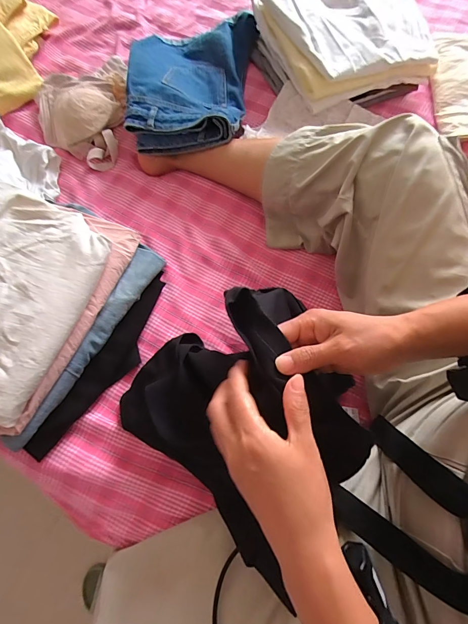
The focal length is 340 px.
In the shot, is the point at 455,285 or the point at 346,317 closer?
the point at 346,317

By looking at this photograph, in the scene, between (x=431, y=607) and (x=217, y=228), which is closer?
(x=431, y=607)

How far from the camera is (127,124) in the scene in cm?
57.7

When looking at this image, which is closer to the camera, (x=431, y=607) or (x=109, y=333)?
(x=431, y=607)

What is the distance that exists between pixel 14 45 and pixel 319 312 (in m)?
0.808

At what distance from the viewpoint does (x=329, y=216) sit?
0.480 metres

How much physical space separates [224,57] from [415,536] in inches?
32.60

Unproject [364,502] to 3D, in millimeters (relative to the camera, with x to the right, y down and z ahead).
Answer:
(142, 208, 366)

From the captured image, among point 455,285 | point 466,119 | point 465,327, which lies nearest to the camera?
point 465,327

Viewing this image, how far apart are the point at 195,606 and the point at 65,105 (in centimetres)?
78.3

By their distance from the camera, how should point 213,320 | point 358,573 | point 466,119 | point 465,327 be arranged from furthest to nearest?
point 466,119, point 213,320, point 465,327, point 358,573

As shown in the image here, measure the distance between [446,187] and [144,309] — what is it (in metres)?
0.447

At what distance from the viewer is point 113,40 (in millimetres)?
751

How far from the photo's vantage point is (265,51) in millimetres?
681

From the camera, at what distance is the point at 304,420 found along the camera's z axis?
26.0cm

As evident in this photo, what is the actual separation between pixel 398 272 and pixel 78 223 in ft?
1.452

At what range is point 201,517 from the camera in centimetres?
42.5

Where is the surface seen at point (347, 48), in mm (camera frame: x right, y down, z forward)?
(194, -451, 574)

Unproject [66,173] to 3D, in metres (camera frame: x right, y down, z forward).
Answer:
(-0.314, -0.260, 0.630)

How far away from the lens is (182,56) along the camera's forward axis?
71.4 centimetres

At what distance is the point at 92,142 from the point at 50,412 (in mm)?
490

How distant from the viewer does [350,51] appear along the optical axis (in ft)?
1.876

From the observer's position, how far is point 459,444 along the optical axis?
32.3 cm
